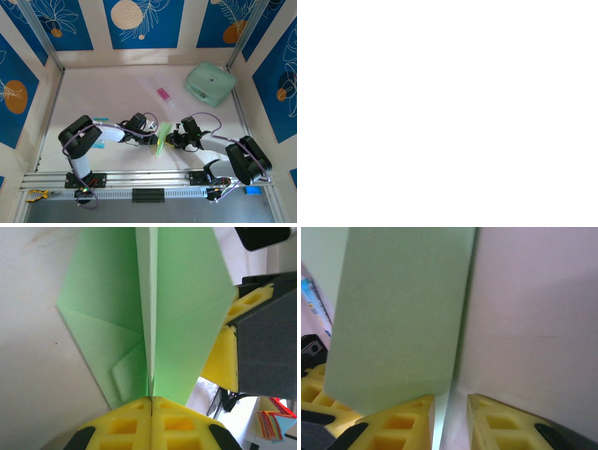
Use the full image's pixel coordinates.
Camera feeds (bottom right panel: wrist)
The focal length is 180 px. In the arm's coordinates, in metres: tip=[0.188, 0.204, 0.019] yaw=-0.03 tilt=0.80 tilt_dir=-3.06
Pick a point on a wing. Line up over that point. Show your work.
Wing: pixel (398, 320)
Spot straight below the gripper: (464, 393)
Gap right in the image ≈ -0.017 m
Gap up in the image ≈ 0.045 m
Image right, in the arm's axes = (cos(yaw), sin(yaw)) = (cos(-0.03), sin(-0.03)) = (1.000, -0.030)
Image up, in the arm's axes = (-sin(yaw), cos(yaw)) = (0.030, 1.000)
Move = gap right * image right + gap up * image up = -0.017 * (1.000, -0.030) + 0.045 * (0.030, 1.000) = (-0.016, 0.046) m
New position = tip + move = (0.188, 0.204) + (-0.016, 0.046) = (0.172, 0.250) m
Distance to move = sqrt((-0.016)^2 + 0.046^2) = 0.049 m
Already lined up (within 0.02 m)? 0.049 >= 0.02, so no
